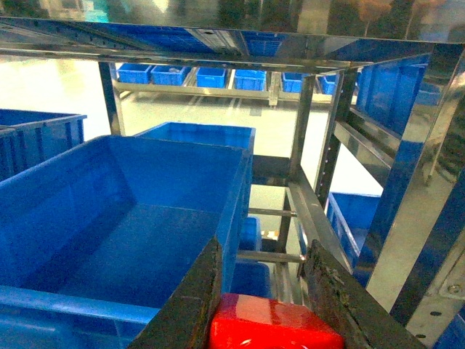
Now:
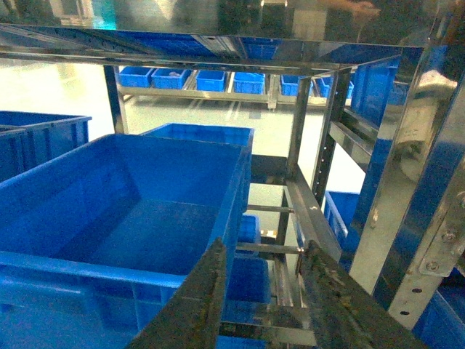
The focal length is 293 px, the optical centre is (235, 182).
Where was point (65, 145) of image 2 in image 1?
[59, 145]
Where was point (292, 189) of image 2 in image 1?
[295, 191]
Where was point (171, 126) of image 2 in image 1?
[168, 125]
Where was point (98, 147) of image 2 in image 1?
[89, 149]
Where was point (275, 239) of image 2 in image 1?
[276, 241]
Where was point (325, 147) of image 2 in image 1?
[329, 148]
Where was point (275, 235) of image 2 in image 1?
[276, 237]
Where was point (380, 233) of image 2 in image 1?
[399, 255]
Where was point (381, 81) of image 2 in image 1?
[390, 79]
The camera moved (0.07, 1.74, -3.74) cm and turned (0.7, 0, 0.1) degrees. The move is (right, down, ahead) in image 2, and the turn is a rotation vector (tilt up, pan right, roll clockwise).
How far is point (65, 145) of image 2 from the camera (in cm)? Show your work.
In image 1: (59, 145)
Lens distortion: small
Corrected for the turn = (59, 145) rotated by (-0.7, 0, -0.1) degrees = (59, 149)
Parallax in x = 59 - 65 = -6 px, too small to triangulate
Depth ≈ 99.5 cm
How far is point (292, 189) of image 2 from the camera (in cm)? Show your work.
In image 1: (295, 191)
Lens distortion: small
Corrected for the turn = (295, 191) rotated by (-0.7, 0, -0.1) degrees = (295, 194)
Parallax in y = 194 - 189 = 5 px, too small to triangulate
Depth ≈ 95.2 cm
